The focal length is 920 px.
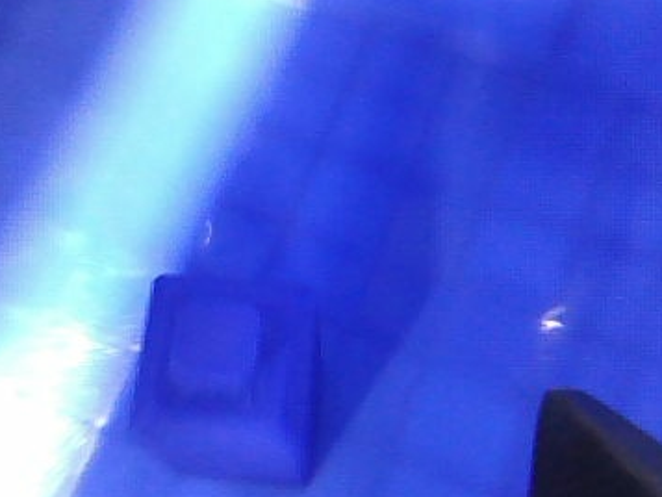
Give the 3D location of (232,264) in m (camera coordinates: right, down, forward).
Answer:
(-0.037, 0.006, 0.345)

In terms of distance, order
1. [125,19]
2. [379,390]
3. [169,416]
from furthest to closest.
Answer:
[125,19] > [379,390] > [169,416]

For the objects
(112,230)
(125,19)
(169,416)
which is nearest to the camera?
(169,416)

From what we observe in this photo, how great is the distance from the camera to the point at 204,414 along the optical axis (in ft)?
0.804

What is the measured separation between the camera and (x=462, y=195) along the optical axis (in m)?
0.355

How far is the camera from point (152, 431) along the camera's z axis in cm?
25.0

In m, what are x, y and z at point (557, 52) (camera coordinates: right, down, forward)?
(0.082, -0.071, 0.343)

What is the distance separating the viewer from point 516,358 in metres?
0.329

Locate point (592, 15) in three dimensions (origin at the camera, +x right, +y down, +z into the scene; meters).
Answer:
(0.088, -0.079, 0.321)

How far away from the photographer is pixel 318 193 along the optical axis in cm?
35.6

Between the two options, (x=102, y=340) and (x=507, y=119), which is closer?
(x=102, y=340)

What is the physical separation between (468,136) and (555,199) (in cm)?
4.1

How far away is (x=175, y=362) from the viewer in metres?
0.245

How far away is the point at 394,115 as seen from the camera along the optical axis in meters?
0.369

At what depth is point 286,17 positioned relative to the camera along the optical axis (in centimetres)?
38.2

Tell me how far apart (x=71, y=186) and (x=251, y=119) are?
7.7 cm

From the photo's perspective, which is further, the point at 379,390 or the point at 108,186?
the point at 108,186

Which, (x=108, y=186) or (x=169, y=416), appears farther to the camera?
(x=108, y=186)

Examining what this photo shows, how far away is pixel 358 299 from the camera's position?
0.338 m

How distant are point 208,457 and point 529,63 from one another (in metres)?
0.189

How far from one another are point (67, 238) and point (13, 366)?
5.3 centimetres

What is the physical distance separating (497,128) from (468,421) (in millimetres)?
117

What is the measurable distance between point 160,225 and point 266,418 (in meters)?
0.129
